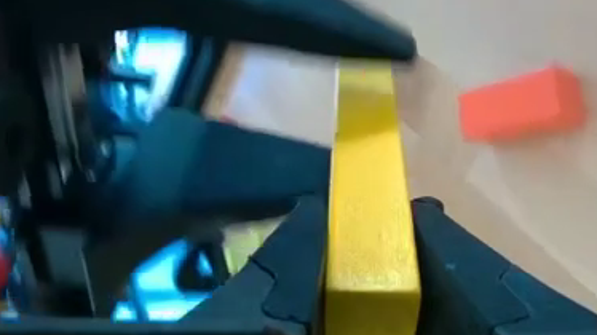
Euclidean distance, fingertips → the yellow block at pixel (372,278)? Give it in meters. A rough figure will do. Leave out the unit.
0.03

